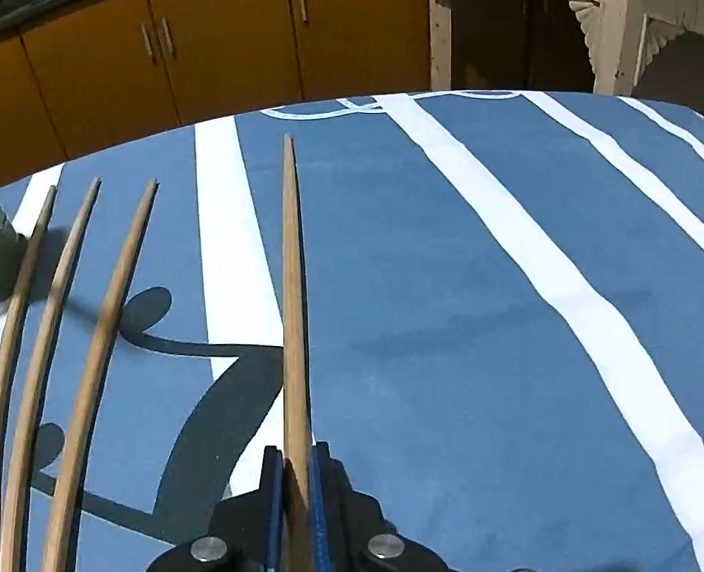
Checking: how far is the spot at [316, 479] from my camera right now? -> 4.0 inches, roughly.
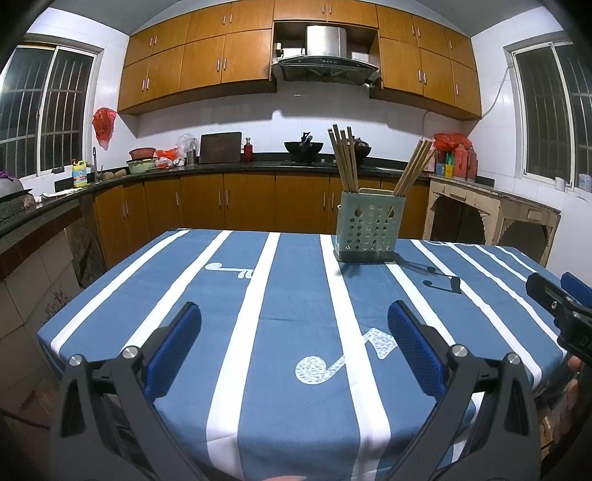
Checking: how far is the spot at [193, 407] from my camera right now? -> 6.0 inches, roughly.
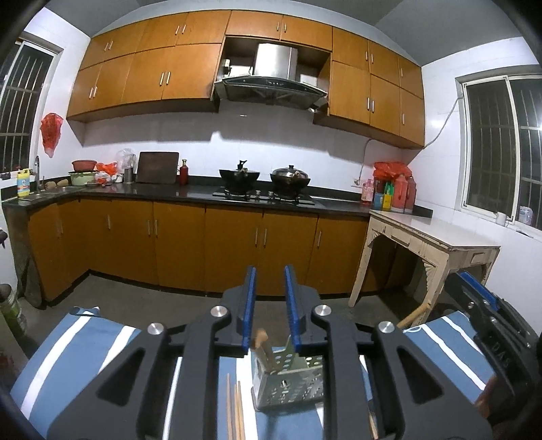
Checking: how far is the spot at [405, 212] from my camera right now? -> 67.6 inches, roughly.
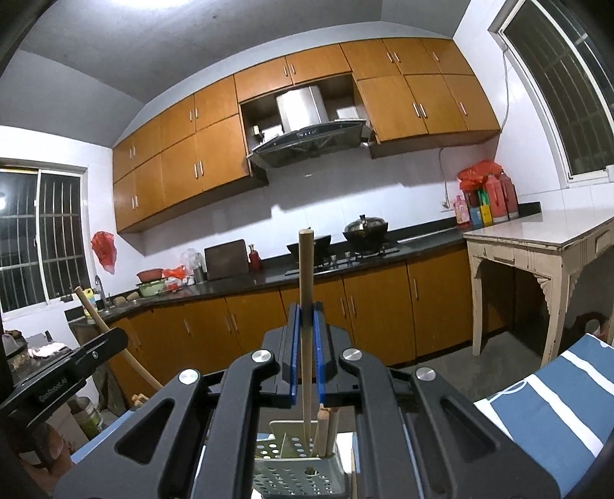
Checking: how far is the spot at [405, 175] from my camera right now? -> 69.2 inches, roughly.
